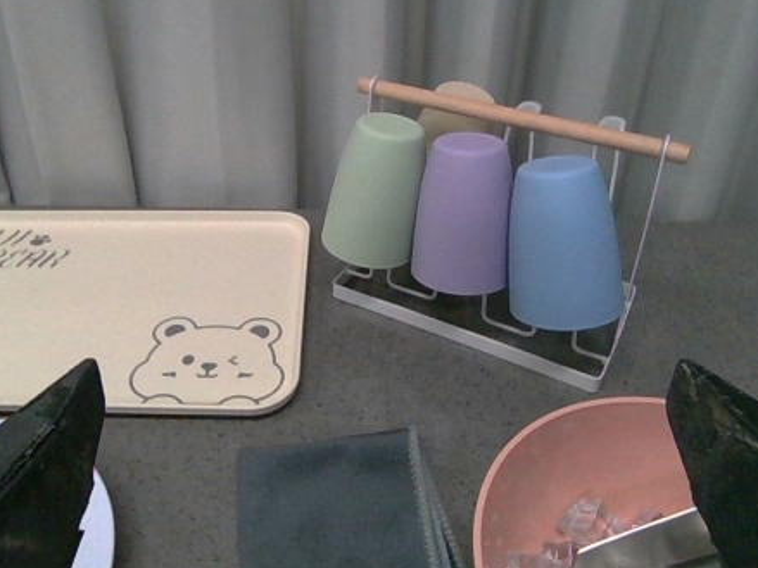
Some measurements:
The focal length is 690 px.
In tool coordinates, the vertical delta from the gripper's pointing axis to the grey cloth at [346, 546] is 28.8 centimeters down.
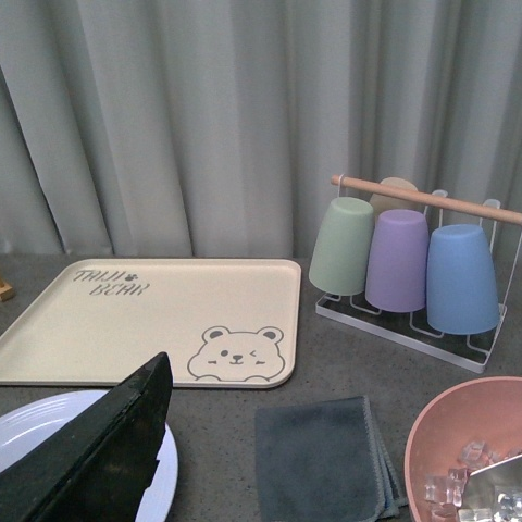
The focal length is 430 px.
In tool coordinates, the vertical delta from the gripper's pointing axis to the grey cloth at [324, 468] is 28.7 centimeters down.
